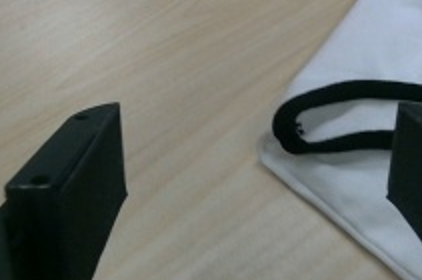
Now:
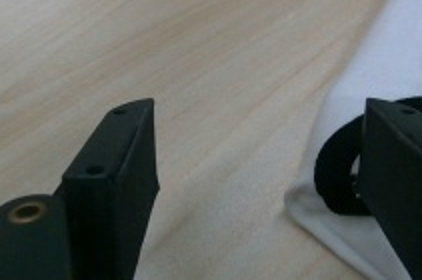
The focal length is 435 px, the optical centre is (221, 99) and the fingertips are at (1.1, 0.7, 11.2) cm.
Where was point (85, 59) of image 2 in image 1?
[122, 59]
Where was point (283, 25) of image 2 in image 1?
[268, 34]
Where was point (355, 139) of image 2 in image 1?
[306, 107]
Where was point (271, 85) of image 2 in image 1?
[254, 75]
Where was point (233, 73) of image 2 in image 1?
[228, 67]
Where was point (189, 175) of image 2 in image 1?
[189, 138]
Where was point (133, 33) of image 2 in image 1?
[158, 41]
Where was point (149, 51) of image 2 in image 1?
[168, 53]
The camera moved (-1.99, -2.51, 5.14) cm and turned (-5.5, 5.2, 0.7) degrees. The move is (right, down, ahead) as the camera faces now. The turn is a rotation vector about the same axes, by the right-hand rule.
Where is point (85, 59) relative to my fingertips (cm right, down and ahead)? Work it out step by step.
In image 1: (122, 59)
Lens distortion: small
With the camera's turn undone = (122, 59) rotated by (5.5, -5.2, -0.7) degrees = (77, 16)
Parallax in y = 16 - 59 = -43 px
Pixels from centre = 16 - 99 = -83 px
Depth = (focal length · move down - pixels from centre · move ahead) / parallax = (435 · (-2.51) - (-83) · 5.14) / (-43) = (-1091.85 - (-426.62)) / (-43) = -665.23 / (-43) = 15.5 cm
Right of the camera = (x - centre x) · depth / focal length = (85 - 221) · 15.5 / 435 = -4.8 cm
Down from the camera = (y - centre y) · depth / focal length = (59 - 99) · 15.5 / 435 = -1.4 cm
From the fingertips = (right, down, depth) - fingertips = (-4.8, -1.4, 15.5) - (1.1, 0.7, 11.2) = (-5.9, -2.1, 4.3) cm
If I closed now, would that point be between the fingertips? no
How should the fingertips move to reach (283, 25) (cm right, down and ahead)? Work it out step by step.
In image 1: (268, 34)
Lens distortion: small
With the camera's turn undone = (268, 34) rotated by (5.5, -5.2, -0.7) degrees = (228, -9)
Parallax in x = 228 - 283 = -55 px
Pixels from centre = 228 - 221 = 7 px
Depth = (focal length · move right - pixels from centre · move ahead) / parallax = (435 · (-1.99) - 7 · 5.14) / (-55) = (-865.65 - 35.98) / (-55) = -901.63 / (-55) = 16.4 cm
Right of the camera = (x - centre x) · depth / focal length = (283 - 221) · 16.4 / 435 = 2.3 cm
Down from the camera = (y - centre y) · depth / focal length = (25 - 99) · 16.4 / 435 = -2.8 cm
From the fingertips = (right, down, depth) - fingertips = (2.3, -2.8, 16.4) - (1.1, 0.7, 11.2) = (1.2, -3.5, 5.2) cm
If I closed now, would that point be between the fingertips? no
